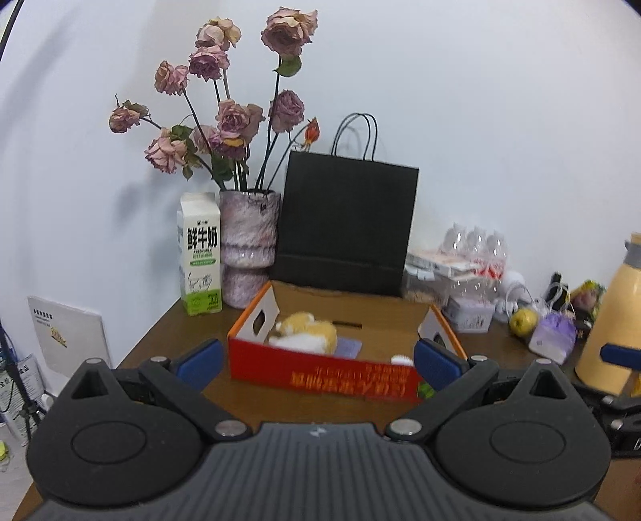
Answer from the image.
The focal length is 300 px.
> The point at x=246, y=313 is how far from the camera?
Roughly 43.9 centimetres.
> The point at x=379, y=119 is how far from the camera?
Roughly 60.7 centimetres.
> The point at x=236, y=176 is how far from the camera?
Roughly 52.2 centimetres.
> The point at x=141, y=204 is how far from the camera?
Roughly 64.9 centimetres.
